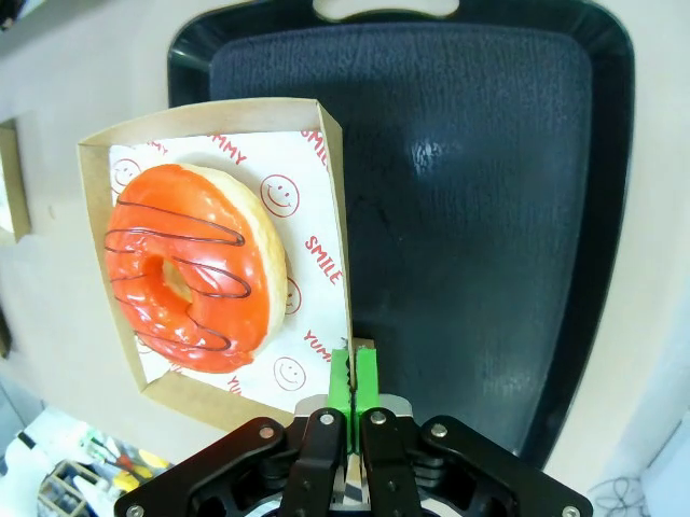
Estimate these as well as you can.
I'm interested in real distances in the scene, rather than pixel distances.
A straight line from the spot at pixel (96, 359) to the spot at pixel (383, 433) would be 46.0cm long.
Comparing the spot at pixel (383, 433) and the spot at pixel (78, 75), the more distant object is the spot at pixel (78, 75).
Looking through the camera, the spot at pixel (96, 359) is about 41.4cm away.
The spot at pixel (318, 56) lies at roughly 21.9cm from the camera.
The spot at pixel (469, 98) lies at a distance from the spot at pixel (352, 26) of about 8.4cm.
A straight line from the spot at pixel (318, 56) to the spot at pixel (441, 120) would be 8.6cm long.
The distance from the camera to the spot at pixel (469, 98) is 20.7cm.
